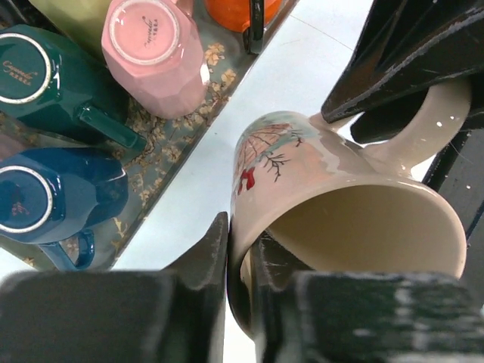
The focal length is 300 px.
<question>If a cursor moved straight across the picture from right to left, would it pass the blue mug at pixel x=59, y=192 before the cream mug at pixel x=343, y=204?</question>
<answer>no</answer>
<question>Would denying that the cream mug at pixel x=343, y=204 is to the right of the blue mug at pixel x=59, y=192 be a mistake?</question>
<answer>yes</answer>
